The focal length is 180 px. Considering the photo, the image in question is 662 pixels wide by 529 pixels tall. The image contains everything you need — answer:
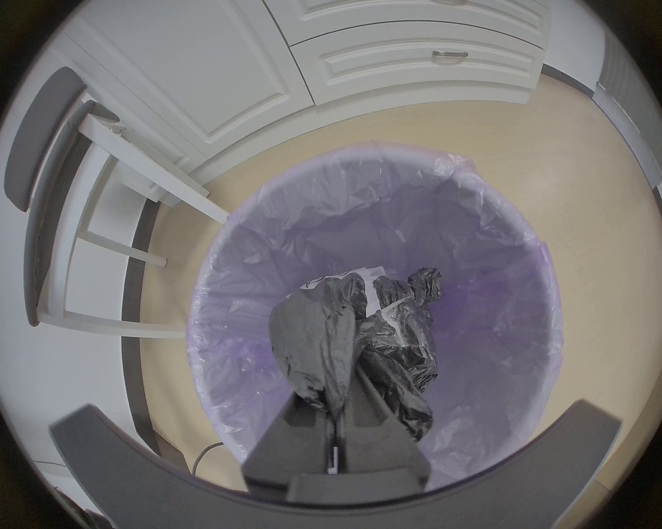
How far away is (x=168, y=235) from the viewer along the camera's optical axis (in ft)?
2.02

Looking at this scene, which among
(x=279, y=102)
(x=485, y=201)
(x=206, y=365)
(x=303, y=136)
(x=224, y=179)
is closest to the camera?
(x=485, y=201)

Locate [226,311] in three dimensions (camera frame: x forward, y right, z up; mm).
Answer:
(129, -84, -37)

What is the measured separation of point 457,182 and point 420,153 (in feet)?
0.09

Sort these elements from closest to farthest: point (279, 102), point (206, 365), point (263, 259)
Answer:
point (206, 365)
point (263, 259)
point (279, 102)

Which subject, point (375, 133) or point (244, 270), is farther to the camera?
point (375, 133)

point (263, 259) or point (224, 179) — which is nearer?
point (263, 259)

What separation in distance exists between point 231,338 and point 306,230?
0.352 feet

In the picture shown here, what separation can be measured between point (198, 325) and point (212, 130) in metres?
0.60

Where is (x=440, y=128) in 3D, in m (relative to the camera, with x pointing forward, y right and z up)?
(0.360, 0.293, 0.365)

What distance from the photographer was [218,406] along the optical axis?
0.09m

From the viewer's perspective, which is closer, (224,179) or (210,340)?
(210,340)

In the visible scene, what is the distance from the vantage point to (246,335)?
13.9cm

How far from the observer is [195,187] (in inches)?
20.59

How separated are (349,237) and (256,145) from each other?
583 mm

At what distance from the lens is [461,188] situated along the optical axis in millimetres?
83

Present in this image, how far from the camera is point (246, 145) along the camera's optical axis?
49.3 cm

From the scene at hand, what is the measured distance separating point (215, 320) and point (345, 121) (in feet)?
2.00

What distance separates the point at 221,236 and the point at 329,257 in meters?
0.10

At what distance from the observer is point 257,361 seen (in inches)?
5.36

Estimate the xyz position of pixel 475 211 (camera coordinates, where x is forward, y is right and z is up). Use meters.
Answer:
(0.083, 0.083, 0.030)

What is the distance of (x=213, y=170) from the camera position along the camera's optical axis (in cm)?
55.3

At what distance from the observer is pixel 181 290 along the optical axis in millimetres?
483
